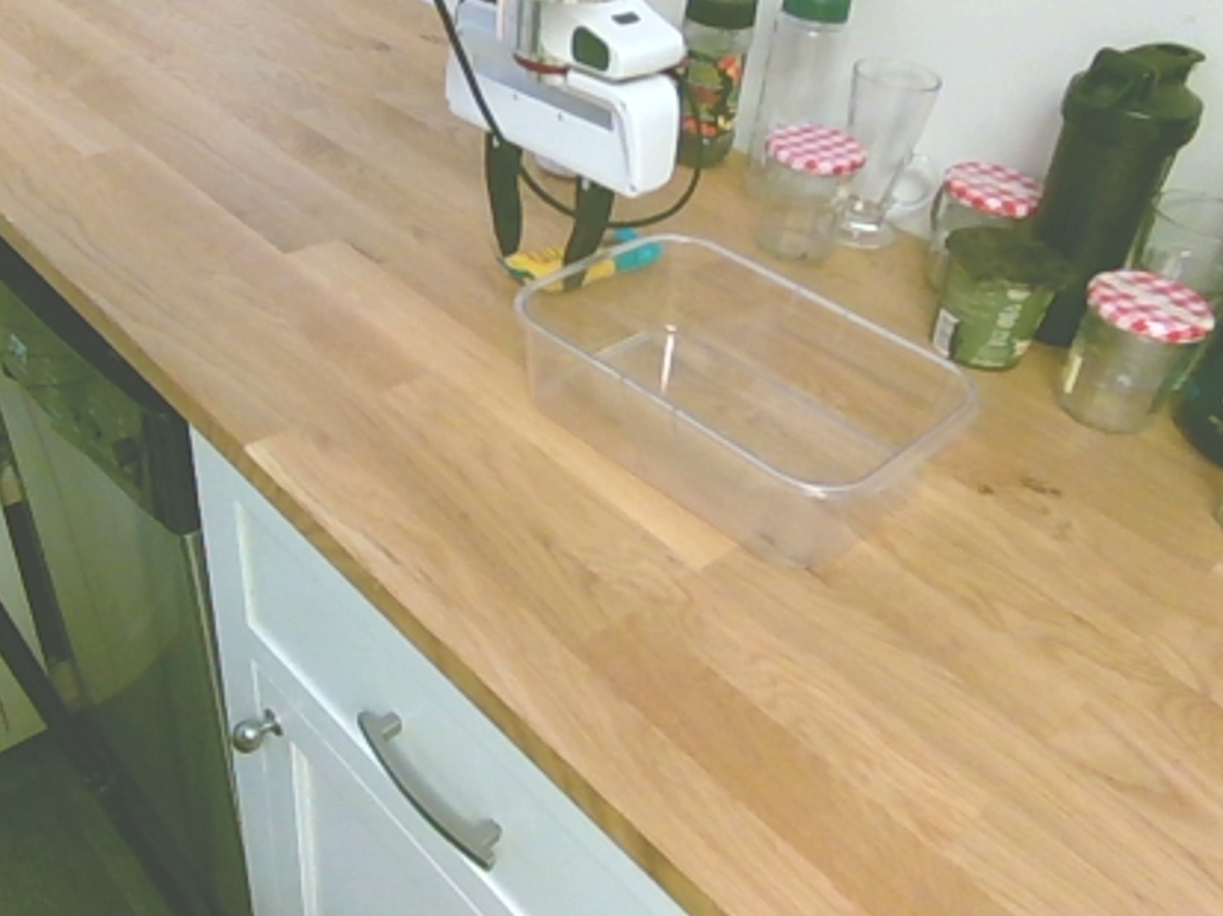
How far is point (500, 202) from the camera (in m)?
0.882
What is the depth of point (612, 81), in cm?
73.0
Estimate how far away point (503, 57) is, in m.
0.811
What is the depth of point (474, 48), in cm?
82.9
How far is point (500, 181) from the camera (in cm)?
87.3
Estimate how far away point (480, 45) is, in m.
0.823
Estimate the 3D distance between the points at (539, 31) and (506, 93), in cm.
8.2
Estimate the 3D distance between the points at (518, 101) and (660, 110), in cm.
11.9
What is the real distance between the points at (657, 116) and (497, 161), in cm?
16.1
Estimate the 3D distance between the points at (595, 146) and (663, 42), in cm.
8.1
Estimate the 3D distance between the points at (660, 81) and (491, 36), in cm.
13.7
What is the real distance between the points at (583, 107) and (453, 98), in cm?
13.4
